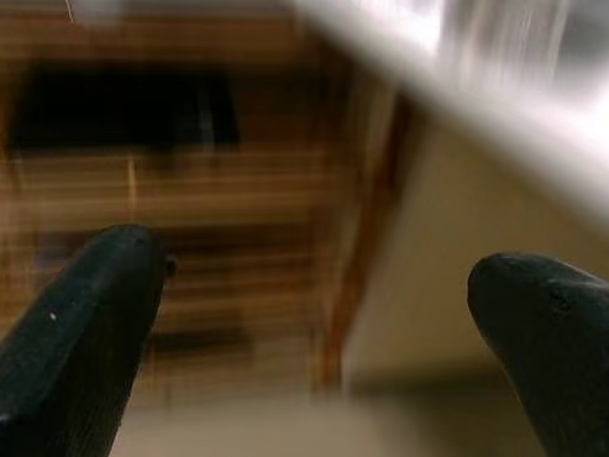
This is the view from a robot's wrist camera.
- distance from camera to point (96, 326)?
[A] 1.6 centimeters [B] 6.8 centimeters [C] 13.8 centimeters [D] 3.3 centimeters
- [B] 6.8 centimeters
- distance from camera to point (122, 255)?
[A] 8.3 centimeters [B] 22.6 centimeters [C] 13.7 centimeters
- [A] 8.3 centimeters
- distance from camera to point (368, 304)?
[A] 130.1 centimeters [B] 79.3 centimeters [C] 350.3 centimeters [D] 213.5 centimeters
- [B] 79.3 centimeters
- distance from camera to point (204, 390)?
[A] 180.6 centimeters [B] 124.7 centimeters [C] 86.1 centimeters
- [C] 86.1 centimeters
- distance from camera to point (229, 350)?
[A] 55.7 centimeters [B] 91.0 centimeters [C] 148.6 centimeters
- [B] 91.0 centimeters
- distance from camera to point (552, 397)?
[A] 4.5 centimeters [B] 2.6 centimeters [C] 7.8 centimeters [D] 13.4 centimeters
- [C] 7.8 centimeters
